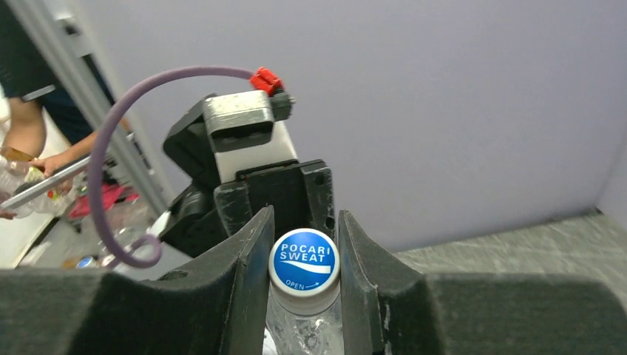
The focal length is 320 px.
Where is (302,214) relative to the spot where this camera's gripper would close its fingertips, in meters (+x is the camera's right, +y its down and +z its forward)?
(-0.007, 0.011, 0.103)

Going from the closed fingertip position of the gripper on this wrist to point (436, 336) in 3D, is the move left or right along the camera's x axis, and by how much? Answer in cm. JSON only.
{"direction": "right", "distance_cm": 1.8}

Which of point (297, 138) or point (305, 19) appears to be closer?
point (305, 19)

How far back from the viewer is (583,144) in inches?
27.44

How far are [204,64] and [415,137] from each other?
429 mm

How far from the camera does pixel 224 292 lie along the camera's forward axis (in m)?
0.07

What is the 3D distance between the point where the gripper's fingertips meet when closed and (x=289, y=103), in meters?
0.10

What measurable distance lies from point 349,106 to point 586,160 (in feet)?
1.86

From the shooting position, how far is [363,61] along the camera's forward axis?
0.57 meters

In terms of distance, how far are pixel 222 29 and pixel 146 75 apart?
6.31 inches

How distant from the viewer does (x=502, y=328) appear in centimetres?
3.0

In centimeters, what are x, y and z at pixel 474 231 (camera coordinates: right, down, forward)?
(39.4, 14.0, 81.2)

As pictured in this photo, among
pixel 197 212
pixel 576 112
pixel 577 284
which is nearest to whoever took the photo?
pixel 577 284

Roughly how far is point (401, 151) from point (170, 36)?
48.4cm

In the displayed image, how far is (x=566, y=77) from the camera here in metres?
0.61

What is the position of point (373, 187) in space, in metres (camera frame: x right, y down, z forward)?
(0.120, 0.026, 0.720)

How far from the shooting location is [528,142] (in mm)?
685

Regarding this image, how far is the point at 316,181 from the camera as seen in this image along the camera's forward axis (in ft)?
0.77

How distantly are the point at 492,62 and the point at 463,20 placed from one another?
3.98 inches

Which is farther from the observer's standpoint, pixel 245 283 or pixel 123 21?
pixel 123 21

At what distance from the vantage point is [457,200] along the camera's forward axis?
2.480ft

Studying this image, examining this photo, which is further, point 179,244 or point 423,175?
point 423,175

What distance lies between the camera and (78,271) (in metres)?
0.04

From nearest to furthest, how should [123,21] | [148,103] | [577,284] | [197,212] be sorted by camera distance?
1. [577,284]
2. [197,212]
3. [123,21]
4. [148,103]

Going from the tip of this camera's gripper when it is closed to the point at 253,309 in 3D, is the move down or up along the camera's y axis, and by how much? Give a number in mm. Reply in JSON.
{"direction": "down", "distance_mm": 24}

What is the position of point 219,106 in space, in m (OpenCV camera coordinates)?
(-0.063, -0.044, 0.201)

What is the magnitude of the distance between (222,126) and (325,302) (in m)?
0.12
